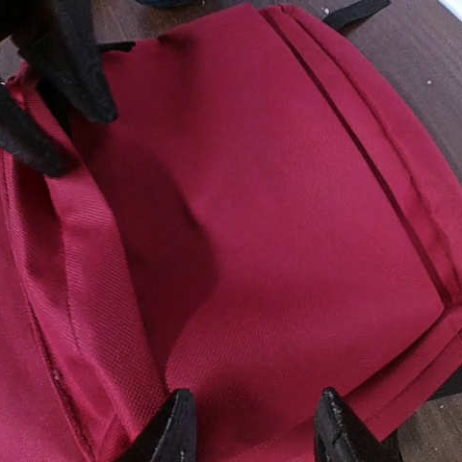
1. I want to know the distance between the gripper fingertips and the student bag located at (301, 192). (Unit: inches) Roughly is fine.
4 in
